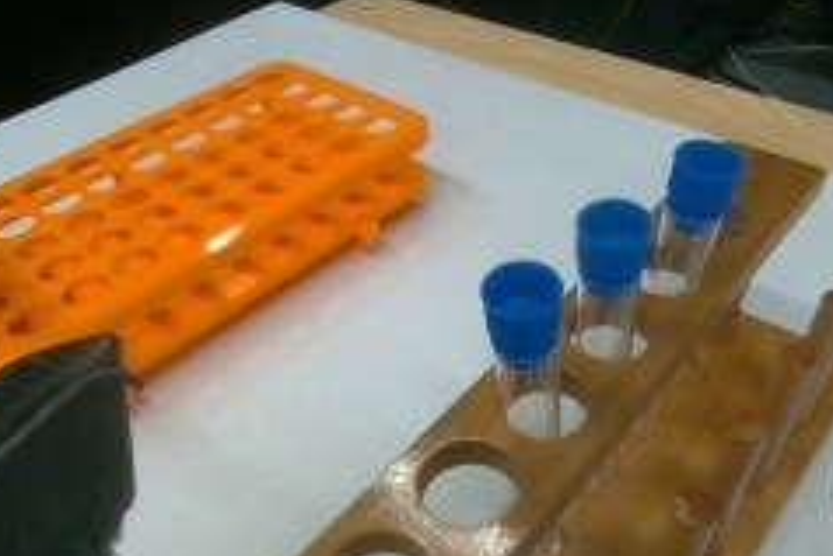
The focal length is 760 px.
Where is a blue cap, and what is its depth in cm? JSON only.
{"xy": [519, 284], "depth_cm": 15.6}
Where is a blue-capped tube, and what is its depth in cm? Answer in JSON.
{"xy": [705, 176], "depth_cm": 17.7}
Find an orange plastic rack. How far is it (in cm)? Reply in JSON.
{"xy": [169, 222], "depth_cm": 32.0}
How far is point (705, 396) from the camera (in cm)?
26.7
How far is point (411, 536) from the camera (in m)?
0.16
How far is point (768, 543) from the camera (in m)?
0.24
